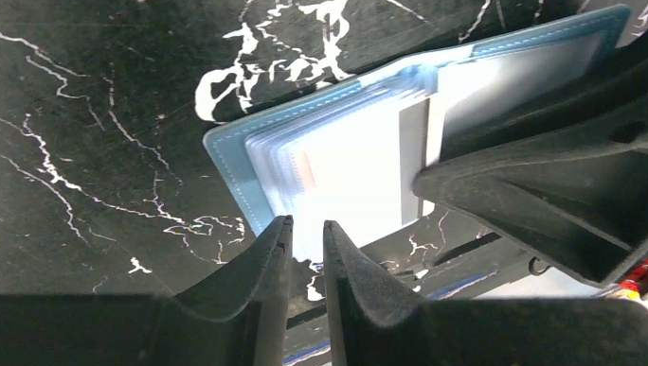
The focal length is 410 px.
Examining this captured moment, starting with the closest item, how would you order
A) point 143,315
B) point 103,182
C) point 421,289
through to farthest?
point 143,315 < point 103,182 < point 421,289

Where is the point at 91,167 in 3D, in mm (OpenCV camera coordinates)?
(-77, -5, 133)

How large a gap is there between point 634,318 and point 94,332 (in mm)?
43

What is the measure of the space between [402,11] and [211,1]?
6.1 cm

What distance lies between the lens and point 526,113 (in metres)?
0.164

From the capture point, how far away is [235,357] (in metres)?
0.051

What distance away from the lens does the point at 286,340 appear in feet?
1.096

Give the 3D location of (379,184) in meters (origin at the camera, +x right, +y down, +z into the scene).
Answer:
(0.024, 0.001, 0.181)

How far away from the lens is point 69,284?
0.175 m

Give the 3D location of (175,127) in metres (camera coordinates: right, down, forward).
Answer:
(-0.049, -0.018, 0.134)

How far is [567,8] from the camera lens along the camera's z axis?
6.31 inches

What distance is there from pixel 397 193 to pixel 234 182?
75mm

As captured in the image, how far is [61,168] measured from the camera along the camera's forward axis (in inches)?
5.08

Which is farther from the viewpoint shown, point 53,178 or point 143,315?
point 53,178

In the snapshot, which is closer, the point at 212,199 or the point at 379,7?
the point at 379,7

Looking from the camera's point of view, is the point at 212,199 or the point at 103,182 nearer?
the point at 103,182

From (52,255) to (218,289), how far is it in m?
0.115

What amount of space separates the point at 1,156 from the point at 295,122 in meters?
0.092

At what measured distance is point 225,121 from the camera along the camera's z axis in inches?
5.51

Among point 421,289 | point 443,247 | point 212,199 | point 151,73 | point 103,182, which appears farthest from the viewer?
point 421,289

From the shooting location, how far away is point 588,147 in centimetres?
13.4

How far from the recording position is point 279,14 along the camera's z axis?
0.118 m

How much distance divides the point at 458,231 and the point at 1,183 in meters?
0.256
